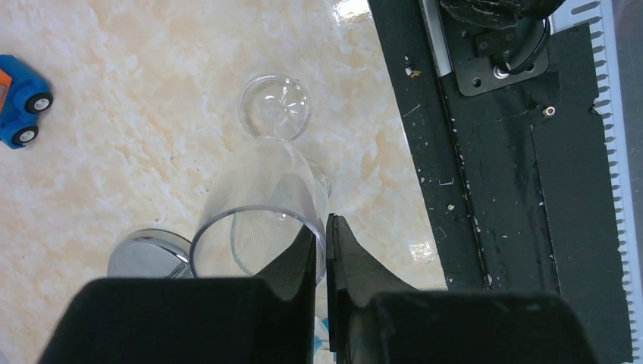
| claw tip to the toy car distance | 38.1 cm. |
